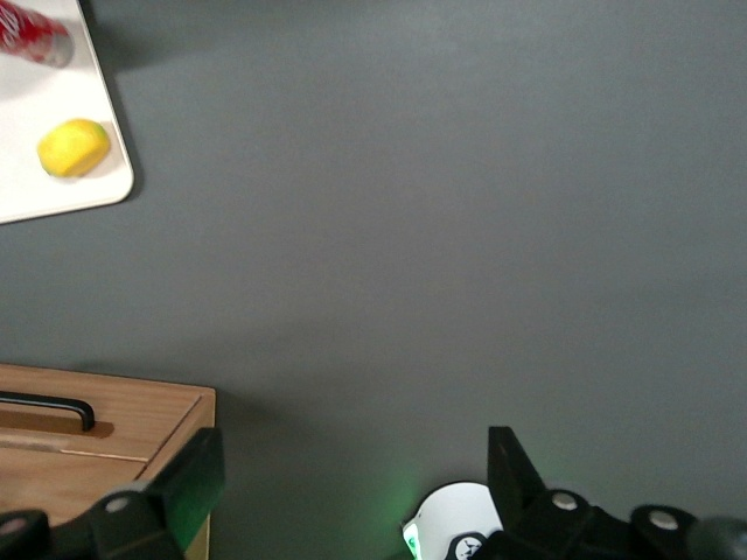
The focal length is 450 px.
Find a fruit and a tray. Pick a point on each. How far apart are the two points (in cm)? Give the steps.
Fruit: at (72, 147), depth: about 49.0 cm
Tray: at (34, 193), depth: about 53.9 cm
Offset in the image plane: about 9.0 cm
Depth offset = 53.9 - 49.0 = 4.9 cm
Total distance = sqrt(offset in the image plane^2 + depth offset^2) = sqrt(9.0^2 + 4.9^2) = 10.2 cm
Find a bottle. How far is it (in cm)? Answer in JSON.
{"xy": [32, 34], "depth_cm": 43.9}
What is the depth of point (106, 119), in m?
0.520
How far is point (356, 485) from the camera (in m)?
0.672
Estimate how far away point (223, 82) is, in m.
0.518
